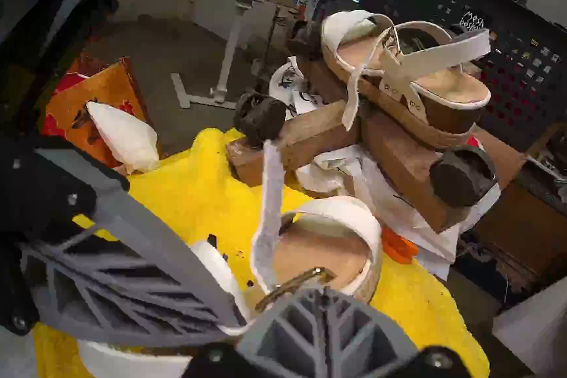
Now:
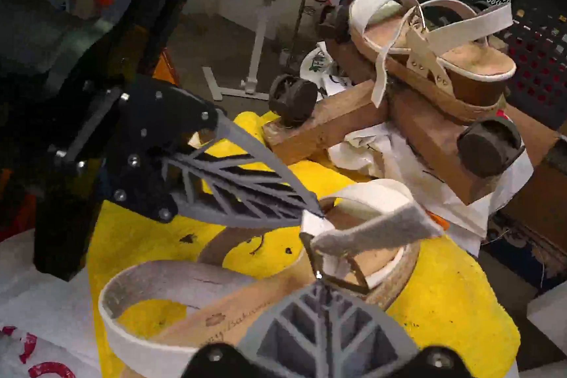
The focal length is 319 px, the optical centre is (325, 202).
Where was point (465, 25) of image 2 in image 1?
[441, 50]
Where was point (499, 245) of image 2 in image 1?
[464, 260]
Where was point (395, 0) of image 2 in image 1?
[369, 19]
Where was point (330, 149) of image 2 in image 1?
[298, 170]
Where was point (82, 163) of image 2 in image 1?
moved
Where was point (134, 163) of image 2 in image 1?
moved
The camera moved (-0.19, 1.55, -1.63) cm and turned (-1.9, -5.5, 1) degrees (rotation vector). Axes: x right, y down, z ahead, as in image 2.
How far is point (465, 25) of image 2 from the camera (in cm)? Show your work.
Same point in image 1: (441, 50)
Lens distortion: too large to triangulate
Depth: about 24.1 cm
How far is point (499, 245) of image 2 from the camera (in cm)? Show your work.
Same point in image 1: (464, 260)
Lens distortion: too large to triangulate
Depth: about 171.7 cm
